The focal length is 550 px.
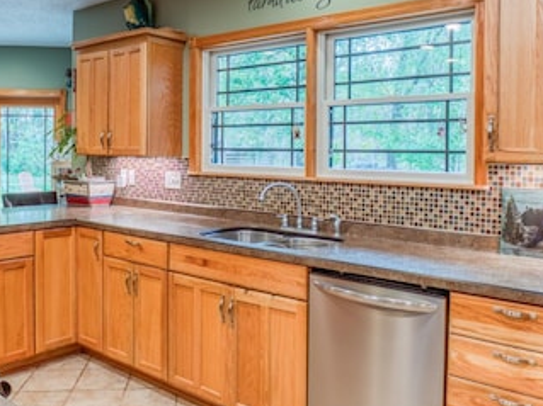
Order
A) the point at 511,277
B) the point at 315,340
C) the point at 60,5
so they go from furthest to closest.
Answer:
the point at 60,5
the point at 315,340
the point at 511,277

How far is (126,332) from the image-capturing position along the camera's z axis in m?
3.28

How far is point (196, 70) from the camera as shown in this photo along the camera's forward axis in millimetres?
3769

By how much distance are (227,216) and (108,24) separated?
2071mm

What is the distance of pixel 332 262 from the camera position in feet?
7.72

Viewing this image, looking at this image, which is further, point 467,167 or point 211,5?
point 211,5

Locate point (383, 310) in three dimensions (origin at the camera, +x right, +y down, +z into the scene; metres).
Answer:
(0.44, 0.41, 2.22)

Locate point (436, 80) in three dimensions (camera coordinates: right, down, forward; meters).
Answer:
(0.85, -0.64, 2.82)

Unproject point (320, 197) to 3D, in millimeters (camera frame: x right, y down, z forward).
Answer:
(283, -38, 3199)

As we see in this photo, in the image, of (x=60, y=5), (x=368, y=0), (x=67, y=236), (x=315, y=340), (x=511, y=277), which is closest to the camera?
(x=511, y=277)

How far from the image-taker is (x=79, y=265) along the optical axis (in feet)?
11.7

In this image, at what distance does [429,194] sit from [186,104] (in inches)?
73.5

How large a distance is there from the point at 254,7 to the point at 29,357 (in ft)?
8.40

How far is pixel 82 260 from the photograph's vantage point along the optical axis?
353 cm

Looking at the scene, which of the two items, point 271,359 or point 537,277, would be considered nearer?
point 537,277

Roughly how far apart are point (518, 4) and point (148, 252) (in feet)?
7.20

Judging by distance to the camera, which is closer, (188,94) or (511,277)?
(511,277)

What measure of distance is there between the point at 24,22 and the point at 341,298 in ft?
15.2

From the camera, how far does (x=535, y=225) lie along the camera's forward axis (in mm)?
2444

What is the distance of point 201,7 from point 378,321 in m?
2.51

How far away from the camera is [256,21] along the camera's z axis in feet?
11.2

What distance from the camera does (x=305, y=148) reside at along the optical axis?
10.6ft

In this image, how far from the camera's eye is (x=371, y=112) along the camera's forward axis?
3.08 metres
